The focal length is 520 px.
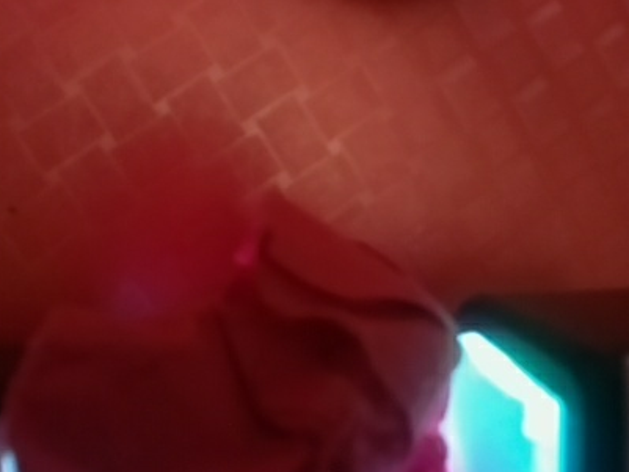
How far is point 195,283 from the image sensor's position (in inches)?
2.62

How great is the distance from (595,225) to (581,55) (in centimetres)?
2.5

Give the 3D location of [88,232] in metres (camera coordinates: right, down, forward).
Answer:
(-0.028, 0.000, 0.063)

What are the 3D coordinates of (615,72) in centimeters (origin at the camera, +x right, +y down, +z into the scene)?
(4.5, -2.4, 7.6)

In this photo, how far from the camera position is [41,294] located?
6.3cm

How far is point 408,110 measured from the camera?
7.0 cm

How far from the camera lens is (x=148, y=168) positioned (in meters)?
0.064

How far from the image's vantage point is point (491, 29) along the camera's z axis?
0.071 m

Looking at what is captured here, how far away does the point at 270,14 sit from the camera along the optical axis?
0.213 feet

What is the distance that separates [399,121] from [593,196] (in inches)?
1.27

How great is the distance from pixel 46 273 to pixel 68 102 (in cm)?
2.2

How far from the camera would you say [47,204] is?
0.203 feet

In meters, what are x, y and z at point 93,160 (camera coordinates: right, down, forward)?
(-0.028, -0.009, 0.062)

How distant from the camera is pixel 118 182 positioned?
6.3cm

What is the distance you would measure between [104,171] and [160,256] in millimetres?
13

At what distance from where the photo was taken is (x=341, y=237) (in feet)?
0.229

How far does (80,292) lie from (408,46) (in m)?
0.054
